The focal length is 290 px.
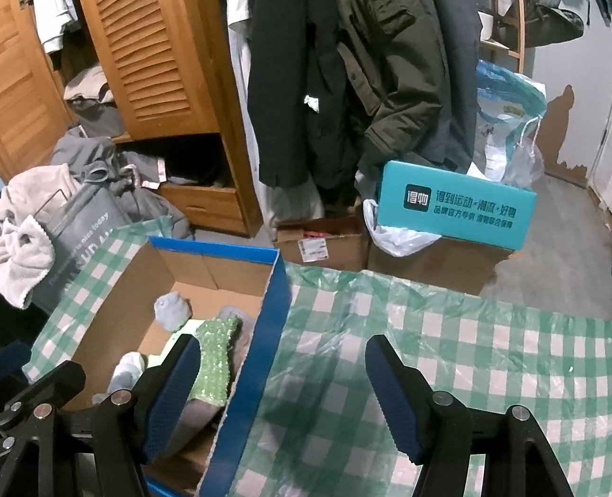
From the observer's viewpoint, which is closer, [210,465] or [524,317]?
[210,465]

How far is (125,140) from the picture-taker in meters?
0.863

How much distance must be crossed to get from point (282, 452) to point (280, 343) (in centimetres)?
15.4

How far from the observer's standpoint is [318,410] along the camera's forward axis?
30.4cm

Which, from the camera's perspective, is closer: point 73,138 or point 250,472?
point 250,472

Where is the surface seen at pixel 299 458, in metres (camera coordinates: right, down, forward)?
(-0.003, 0.234, 0.265)

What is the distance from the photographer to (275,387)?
34.3cm

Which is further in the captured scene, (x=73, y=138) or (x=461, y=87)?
(x=73, y=138)

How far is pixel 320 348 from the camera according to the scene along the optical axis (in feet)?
1.193

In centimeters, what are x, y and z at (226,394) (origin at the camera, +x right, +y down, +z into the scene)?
(-7.7, 14.5, 25.5)

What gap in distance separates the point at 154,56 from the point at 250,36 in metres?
0.285

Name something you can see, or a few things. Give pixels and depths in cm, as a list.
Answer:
- sequined cloth (217, 362): 26.9 cm
- sock (172, 310): 39.2 cm

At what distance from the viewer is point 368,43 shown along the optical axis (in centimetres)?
49.4

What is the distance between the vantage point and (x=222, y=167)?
43.91 inches

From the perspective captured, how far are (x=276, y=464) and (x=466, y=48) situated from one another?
0.670 metres

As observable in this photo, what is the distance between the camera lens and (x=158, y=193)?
984 mm

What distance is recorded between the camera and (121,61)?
1.950 ft

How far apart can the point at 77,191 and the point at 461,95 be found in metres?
0.812
